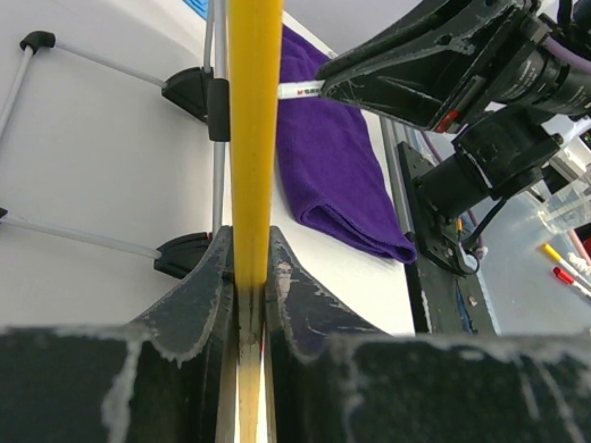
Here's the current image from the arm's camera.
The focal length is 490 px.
Question: Would the hand remain short of the purple cloth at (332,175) following a 11 cm forward move along its axis? (Y/N)
Answer: Y.

Question: Is the purple cloth leftward or rightward of the gripper?
Answer: Right, that's it.

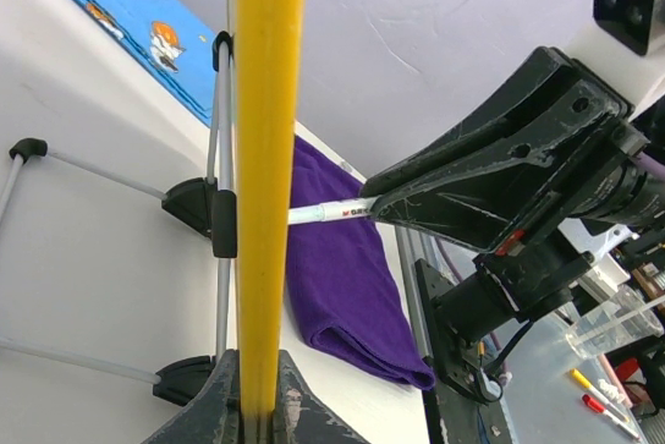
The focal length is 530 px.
Question: Would the hand remain short of the purple cloth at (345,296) following a 10 cm forward move along its axis? (Y/N)
Answer: Y.

Question: Is the purple cloth leftward or rightward of the gripper?
Answer: Right, that's it.

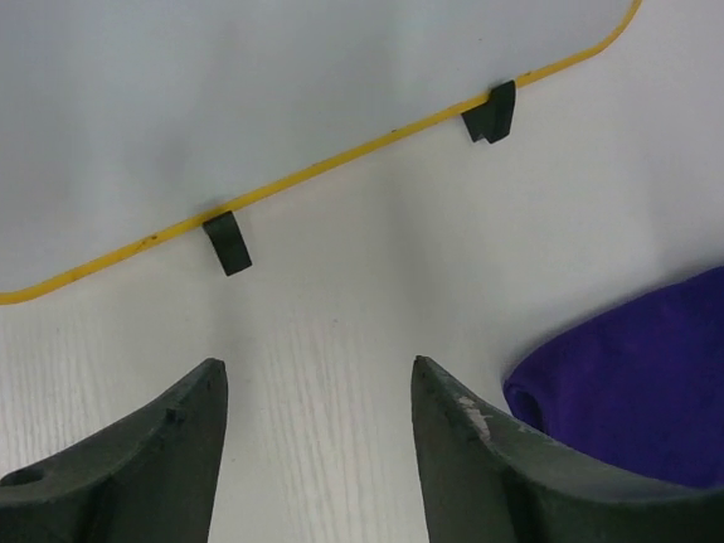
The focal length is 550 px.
Question: Would the hand remain short of the whiteboard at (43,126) following a 14 cm forward move along its axis? (Y/N)
Answer: N.

Question: Is the whiteboard leftward or rightward of the gripper?
Answer: Left, that's it.

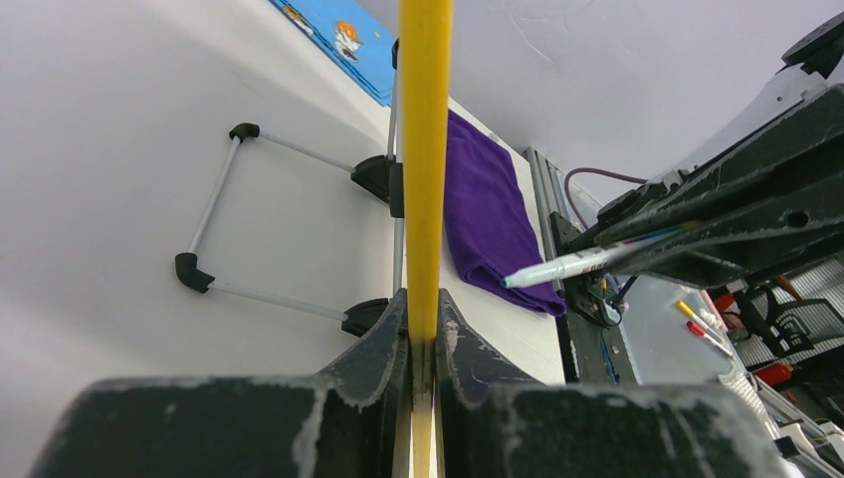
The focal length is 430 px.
Question: Would the hand remain short of the purple cloth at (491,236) following a 40 cm forward move along its axis? (Y/N)
Answer: N.

Question: Is the purple cloth leftward or rightward of the gripper?
Answer: Right, that's it.

